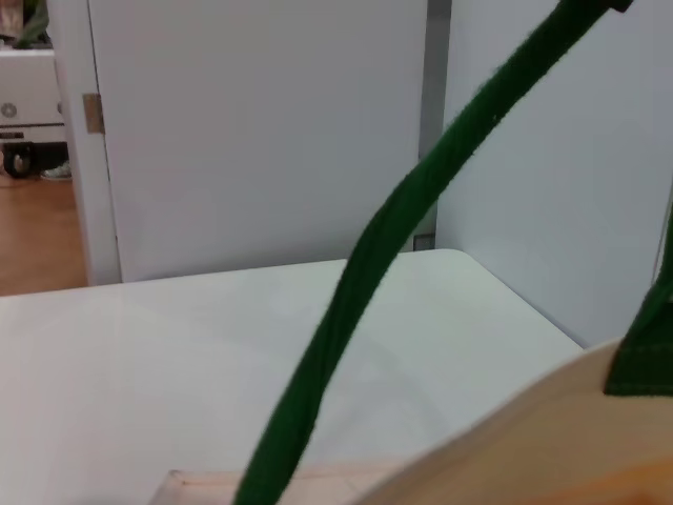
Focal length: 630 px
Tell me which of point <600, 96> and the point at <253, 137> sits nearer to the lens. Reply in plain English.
Point <600, 96> is closest.
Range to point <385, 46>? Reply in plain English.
About 77.6 centimetres from the camera.
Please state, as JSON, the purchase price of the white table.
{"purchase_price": null, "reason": "The price of the table cannot be determined from the photo."}
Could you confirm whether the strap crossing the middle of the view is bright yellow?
No, the strap crossing the middle of the view is dark green.
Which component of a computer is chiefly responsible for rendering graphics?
The graphics processing unit (GPU).
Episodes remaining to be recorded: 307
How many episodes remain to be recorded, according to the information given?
There are 307 episodes remaining to be recorded.
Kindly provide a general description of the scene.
The view shows a white surface with a rounded corner, set against plain pale panels. A green strap crosses the foreground diagonally, and a beige item with another green strap appears at the lower right. At the left, a gap reveals a brown floor and some white equipment on a dark wheel.
